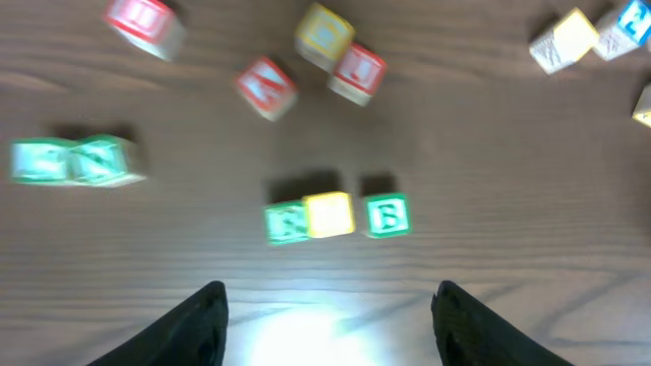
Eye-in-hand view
Can you confirm the jaws are lined up with the red-faced cube seen at column 358, row 75 to within 3 centimeters? Yes or no?
No.
Please estimate how far the red-faced cube seen at column 358, row 75 lies ahead of the gripper tips along its pointing axis.
Approximately 18.4 centimeters.
you're the gripper. is the green block seen at column 388, row 206 less than 10 centimeters from your fingertips? Yes or no?
No.
